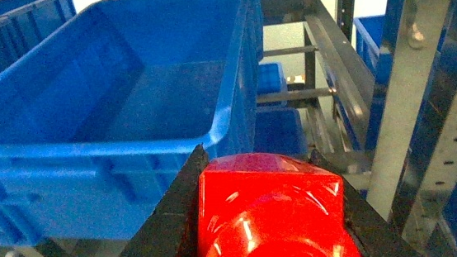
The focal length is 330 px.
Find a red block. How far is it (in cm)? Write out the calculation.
Location: (270, 215)
Opposite edges: (198, 212), (344, 212)
Size in the image = 344 − 198 = 146 px
Physical size ≈ 3.1 cm
Distance from the camera = focal length × physical size ÷ size in the image = 330 × 3.1 ÷ 146 = 7.0 cm
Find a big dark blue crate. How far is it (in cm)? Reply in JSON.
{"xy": [106, 108], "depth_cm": 63.4}
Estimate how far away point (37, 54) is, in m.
0.501
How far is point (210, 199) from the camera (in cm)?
7.0
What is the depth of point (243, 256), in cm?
6.2
